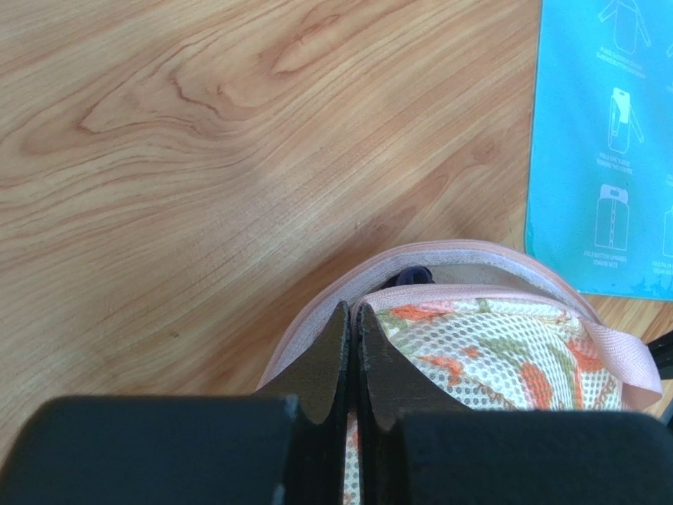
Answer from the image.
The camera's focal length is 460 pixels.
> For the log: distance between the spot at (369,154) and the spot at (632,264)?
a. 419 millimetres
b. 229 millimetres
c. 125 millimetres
b.
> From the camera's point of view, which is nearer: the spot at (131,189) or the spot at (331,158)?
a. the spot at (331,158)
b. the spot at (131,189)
b.
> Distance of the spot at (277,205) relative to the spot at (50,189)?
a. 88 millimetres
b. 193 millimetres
a.
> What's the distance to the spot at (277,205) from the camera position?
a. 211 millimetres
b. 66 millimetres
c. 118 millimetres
a.
